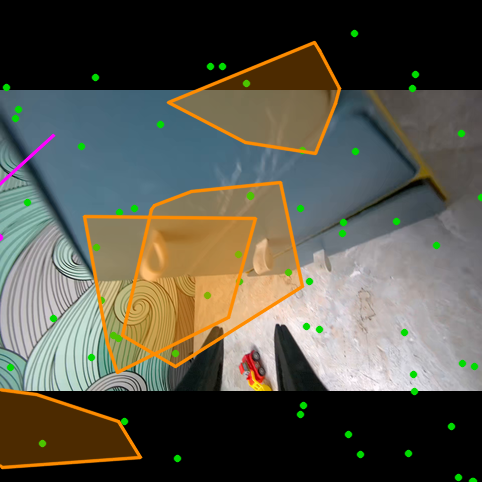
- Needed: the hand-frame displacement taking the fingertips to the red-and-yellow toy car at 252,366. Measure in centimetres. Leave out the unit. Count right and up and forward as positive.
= (1.4, -21.8, 10.2)
